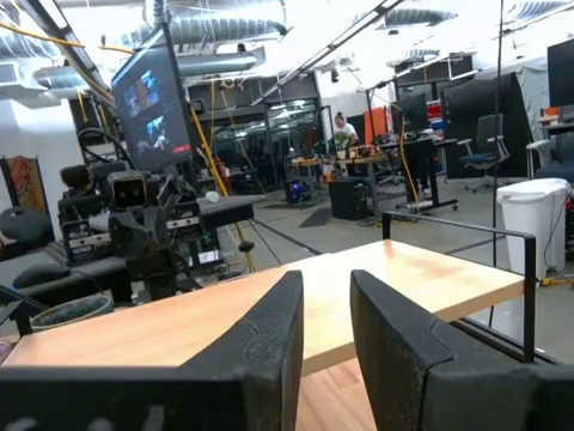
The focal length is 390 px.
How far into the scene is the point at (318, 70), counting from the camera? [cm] 504 centimeters
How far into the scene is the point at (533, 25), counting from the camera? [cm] 432 centimeters
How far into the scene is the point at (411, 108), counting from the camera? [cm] 441 centimeters
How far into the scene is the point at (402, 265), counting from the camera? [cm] 39 centimeters
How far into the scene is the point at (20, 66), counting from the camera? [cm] 394 centimeters
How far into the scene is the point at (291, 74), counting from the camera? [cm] 493 centimeters
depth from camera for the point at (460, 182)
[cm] 475 centimeters
